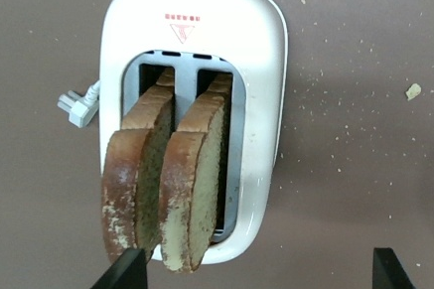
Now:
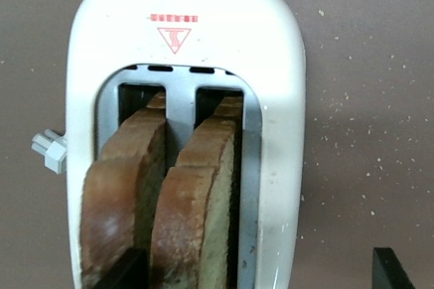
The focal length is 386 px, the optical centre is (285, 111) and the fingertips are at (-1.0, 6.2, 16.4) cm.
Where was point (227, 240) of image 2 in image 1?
[216, 185]
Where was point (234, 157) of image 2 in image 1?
[222, 123]
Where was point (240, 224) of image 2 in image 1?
[228, 171]
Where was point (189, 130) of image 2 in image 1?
[191, 101]
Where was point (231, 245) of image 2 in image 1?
[220, 188]
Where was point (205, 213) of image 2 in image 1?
[196, 164]
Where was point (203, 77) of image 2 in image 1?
[202, 62]
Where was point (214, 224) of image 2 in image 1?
[204, 173]
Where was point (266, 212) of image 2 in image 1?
[247, 162]
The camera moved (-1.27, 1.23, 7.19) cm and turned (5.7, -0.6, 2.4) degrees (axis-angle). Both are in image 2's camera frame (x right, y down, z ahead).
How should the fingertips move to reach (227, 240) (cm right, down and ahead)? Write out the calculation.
Same point in image 1: (216, 185)
Lens distortion: small, but there's too little parallax to triangulate reliably
Estimated depth ≈ 19.5 cm
Right of the camera = (x − centre x) × depth ÷ focal length = (227 − 285) × 19.5 ÷ 386 = -2.9 cm
Down from the camera = (y − centre y) × depth ÷ focal length = (240 − 111) × 19.5 ÷ 386 = 6.5 cm
From the fingertips = (right, down, depth) − fingertips = (-2.9, 6.5, 19.5) − (-1.0, 6.2, 16.4) = (-1.9, 0.3, 3.1) cm
Between the fingers? no
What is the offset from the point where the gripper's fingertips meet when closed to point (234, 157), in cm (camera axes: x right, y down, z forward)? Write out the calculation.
Same point in image 1: (222, 123)
Lens distortion: small
With the camera's turn undone = (222, 123) rotated by (-5.7, 0.6, -2.4) degrees = (227, 164)
Shift in x = 227 − 234 = -7 px, too small to triangulate
Estimated depth ≈ 21.2 cm
Right of the camera = (x − centre x) × depth ÷ focal length = (234 − 285) × 21.2 ÷ 386 = -2.8 cm
Down from the camera = (y − centre y) × depth ÷ focal length = (157 − 111) × 21.2 ÷ 386 = 2.5 cm
From the fingertips = (right, down, depth) − fingertips = (-2.8, 2.5, 21.2) − (-1.0, 6.2, 16.4) = (-1.8, -3.7, 4.8) cm
Between the fingers? no
